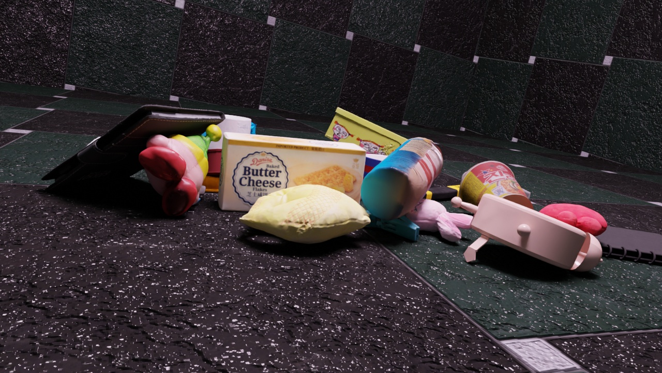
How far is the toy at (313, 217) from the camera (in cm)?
59.7
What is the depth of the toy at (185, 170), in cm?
63.7
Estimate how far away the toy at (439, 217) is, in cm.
68.5
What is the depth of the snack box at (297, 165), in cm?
70.1
